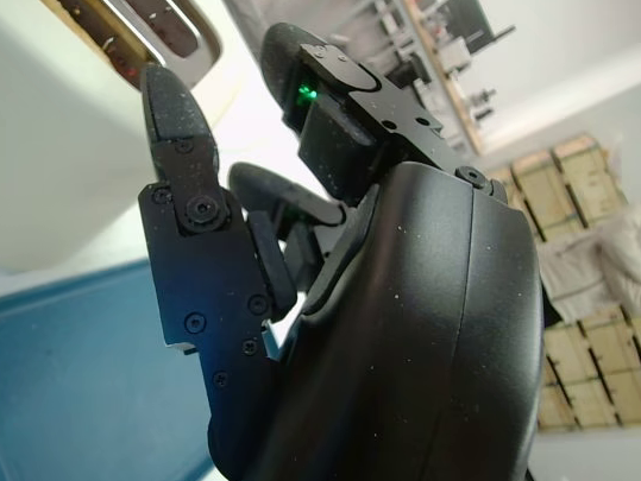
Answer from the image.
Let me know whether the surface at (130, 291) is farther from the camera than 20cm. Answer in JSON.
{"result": true}

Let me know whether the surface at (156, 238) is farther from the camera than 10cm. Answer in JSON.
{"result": false}

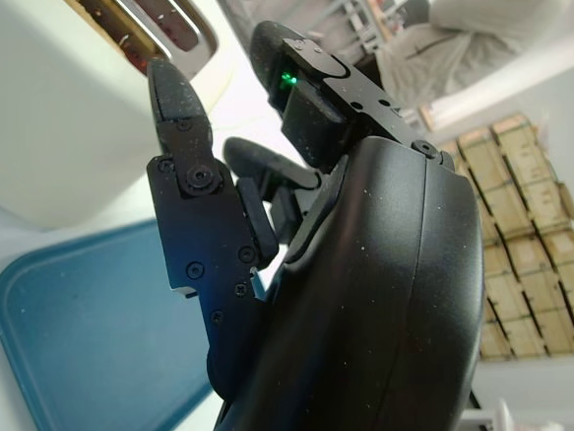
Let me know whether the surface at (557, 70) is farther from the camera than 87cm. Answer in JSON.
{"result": true}

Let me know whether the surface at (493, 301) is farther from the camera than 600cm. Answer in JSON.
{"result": false}

